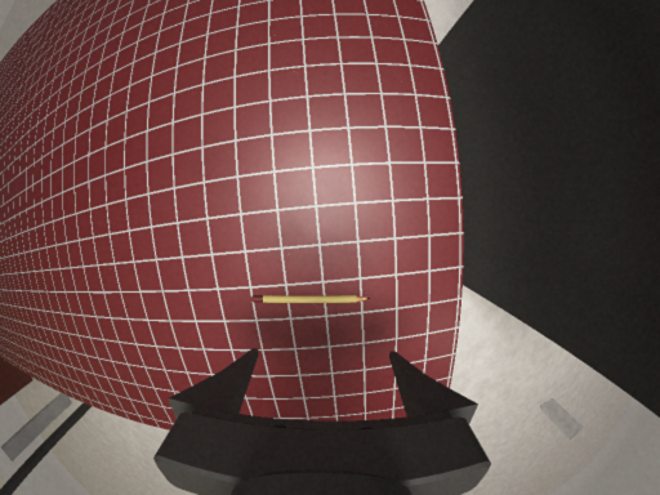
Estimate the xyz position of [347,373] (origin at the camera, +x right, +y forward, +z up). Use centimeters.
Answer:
(1.9, 26.3, -13.9)

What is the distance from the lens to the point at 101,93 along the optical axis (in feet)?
0.654

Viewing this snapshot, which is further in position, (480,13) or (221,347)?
(480,13)

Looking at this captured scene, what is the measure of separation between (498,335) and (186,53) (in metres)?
1.406

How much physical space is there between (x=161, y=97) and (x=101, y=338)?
1.084 ft

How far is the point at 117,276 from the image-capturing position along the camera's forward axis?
238mm

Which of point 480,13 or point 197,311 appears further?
point 480,13

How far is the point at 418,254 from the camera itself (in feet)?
0.800

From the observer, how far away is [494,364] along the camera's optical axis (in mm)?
1031

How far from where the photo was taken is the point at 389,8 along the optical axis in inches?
7.82

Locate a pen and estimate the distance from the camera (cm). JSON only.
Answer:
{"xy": [307, 298], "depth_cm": 24.1}

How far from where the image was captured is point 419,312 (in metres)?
0.254

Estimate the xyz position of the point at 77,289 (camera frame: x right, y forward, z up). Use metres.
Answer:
(-0.357, 0.239, -0.059)

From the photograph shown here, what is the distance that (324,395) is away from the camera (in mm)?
267

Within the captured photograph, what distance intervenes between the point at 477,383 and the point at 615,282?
105.2 cm

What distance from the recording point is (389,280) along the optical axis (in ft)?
0.810

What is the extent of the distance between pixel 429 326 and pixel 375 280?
84 millimetres
